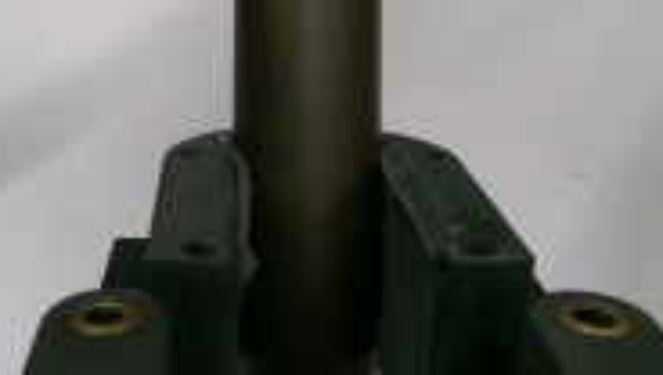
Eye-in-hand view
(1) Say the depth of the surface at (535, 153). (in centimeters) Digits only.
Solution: 25.4
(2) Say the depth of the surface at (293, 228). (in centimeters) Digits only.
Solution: 8.7
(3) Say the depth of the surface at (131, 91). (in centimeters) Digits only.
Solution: 26.3
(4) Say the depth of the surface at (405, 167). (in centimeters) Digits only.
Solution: 9.1
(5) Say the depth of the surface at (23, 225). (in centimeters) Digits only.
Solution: 21.7
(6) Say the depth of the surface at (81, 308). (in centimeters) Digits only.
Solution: 6.8
